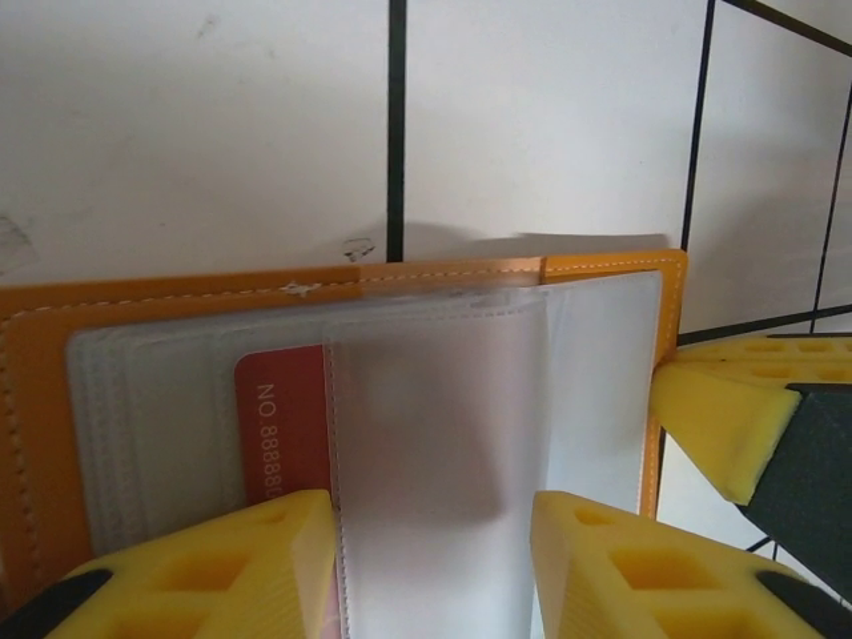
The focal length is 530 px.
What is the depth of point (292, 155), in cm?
9.0
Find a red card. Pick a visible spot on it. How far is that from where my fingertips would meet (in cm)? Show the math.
Where the fingertips would meet: pixel (431, 514), depth ~ 9.4 cm
Red card: pixel (280, 385), depth ~ 8.9 cm
Ahead = object depth - fingertip depth = 8.9 - 9.4 = -0.5 cm
Right of the fingertips ~ -2.6 cm
Down from the fingertips ~ -2.4 cm
Distance = sqrt(ahead**2 + right**2 + down**2) = sqrt((-0.5)**2 + (-2.6)**2 + (-2.4)**2) = 3.6 cm
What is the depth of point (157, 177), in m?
0.079
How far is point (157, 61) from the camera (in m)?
0.077
